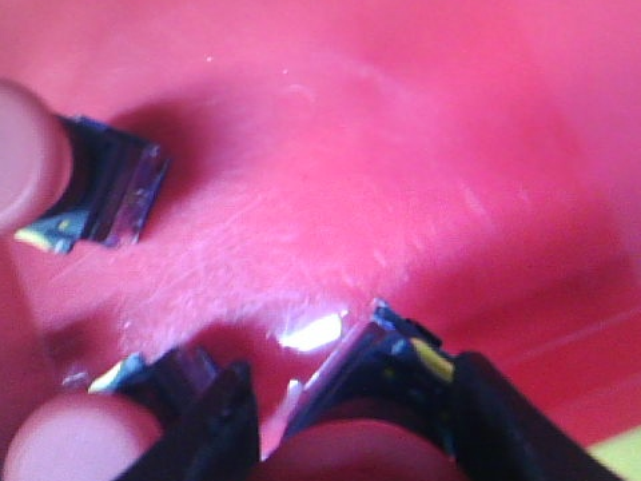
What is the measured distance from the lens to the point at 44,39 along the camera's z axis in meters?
0.243

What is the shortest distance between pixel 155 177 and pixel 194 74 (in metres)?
0.040

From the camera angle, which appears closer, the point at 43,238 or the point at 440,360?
the point at 440,360

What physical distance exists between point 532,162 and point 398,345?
11.3 cm

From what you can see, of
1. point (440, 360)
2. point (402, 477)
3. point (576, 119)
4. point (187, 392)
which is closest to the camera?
point (402, 477)

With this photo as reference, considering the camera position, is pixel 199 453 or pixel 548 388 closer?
pixel 199 453

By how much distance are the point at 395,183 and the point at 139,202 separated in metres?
0.087

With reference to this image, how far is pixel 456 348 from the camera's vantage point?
0.220m

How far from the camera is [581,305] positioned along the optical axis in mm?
215

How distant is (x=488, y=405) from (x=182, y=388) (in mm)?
122

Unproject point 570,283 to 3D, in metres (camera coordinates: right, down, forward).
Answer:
(0.083, 0.014, 0.216)

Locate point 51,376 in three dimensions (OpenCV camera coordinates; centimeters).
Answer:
(-9.3, 4.7, 23.5)

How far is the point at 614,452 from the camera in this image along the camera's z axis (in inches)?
8.43

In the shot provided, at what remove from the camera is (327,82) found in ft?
0.754

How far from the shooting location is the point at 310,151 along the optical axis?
0.230 meters

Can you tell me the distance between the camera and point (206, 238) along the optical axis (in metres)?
0.233

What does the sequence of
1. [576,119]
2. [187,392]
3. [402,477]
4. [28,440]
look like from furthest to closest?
[576,119]
[187,392]
[28,440]
[402,477]

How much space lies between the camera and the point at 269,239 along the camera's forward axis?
0.756ft

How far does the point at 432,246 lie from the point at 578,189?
5.3 centimetres

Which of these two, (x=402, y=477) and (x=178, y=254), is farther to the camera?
(x=178, y=254)

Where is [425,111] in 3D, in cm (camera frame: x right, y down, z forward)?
(3.6, -4.5, 22.5)

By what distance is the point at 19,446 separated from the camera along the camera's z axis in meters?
0.157

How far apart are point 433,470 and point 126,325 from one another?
17.0cm
